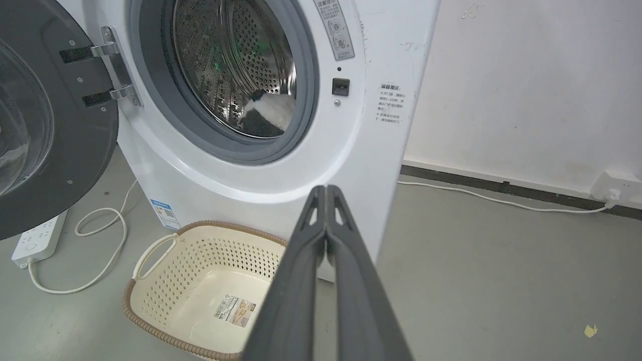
Input: Determine whether the surface at (x=48, y=110) is positioned at a distance of less than 750 millimeters from the camera. Yes or no?
Output: Yes.
Input: Please determine how far apart the surface at (x=48, y=110) and the surface at (x=207, y=118) are. Reply in plain English.
Output: Around 250 millimeters.
Input: depth from camera for the surface at (x=326, y=333)
Reply in plain English.
Output: Looks like 524 millimeters.
Input: Please estimate how far the surface at (x=541, y=290) lies from the surface at (x=465, y=330). Reply in plain English.
Output: They're about 248 millimeters apart.
